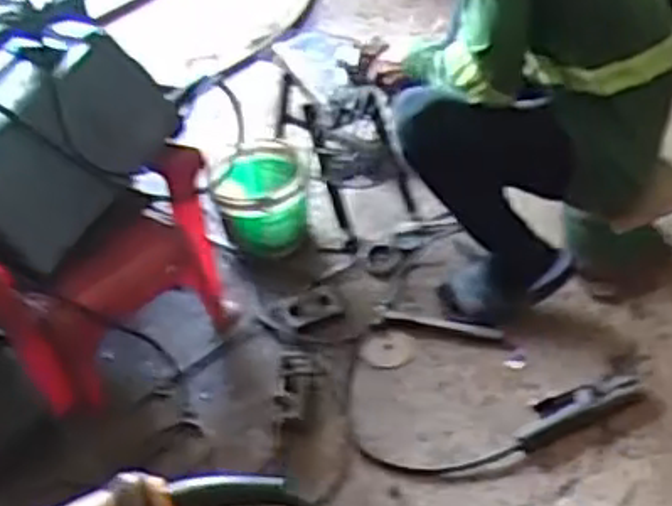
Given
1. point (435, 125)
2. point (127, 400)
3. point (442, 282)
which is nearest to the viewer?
point (435, 125)

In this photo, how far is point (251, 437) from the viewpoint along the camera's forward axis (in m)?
1.61

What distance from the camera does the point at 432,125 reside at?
1451 mm

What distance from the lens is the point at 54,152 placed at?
1547 mm

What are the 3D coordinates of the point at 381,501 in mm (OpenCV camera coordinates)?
(70, 379, 1472)

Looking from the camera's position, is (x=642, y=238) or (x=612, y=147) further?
(x=642, y=238)

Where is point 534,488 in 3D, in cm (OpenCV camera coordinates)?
(30.4, 35.9, 146.1)

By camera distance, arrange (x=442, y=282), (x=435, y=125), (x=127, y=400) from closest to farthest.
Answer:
(x=435, y=125)
(x=127, y=400)
(x=442, y=282)

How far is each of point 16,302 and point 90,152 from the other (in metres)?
0.27

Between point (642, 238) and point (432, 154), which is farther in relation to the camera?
point (642, 238)

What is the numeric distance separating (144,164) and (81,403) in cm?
41.2

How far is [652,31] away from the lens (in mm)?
2004

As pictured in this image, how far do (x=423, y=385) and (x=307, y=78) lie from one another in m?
0.64

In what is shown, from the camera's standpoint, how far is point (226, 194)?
183.2 cm

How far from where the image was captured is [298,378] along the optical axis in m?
1.61

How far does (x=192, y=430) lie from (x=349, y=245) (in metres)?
0.48

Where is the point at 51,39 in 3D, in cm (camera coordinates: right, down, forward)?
(-44.7, -33.5, 153.0)

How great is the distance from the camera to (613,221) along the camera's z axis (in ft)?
5.27

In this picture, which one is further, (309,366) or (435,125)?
(309,366)

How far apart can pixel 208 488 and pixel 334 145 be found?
57.21 inches

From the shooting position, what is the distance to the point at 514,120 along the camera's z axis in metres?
1.49

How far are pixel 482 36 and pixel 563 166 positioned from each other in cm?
25.2

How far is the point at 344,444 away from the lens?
61.09 inches
